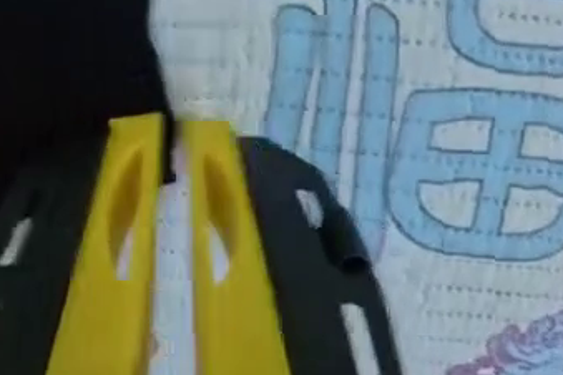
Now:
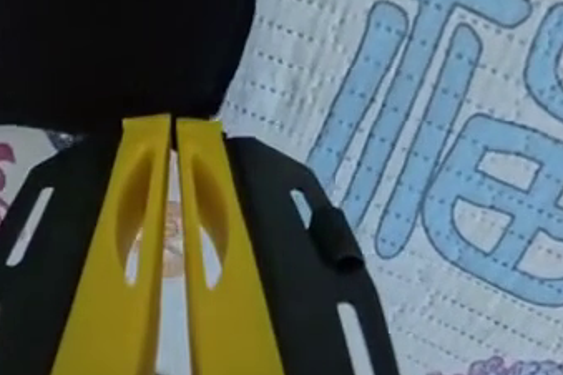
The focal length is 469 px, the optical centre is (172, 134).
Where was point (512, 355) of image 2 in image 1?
[525, 318]
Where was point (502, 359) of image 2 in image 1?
[516, 325]
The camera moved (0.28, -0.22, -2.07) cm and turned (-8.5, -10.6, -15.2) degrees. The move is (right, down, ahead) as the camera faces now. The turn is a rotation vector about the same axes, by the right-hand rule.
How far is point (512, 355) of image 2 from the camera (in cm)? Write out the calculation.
Match in image 1: (525, 318)
Lens distortion: too large to triangulate
Estimated depth ≈ 17.4 cm
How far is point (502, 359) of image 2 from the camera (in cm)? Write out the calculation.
Match in image 1: (516, 325)
Lens distortion: too large to triangulate
Estimated depth ≈ 17.8 cm
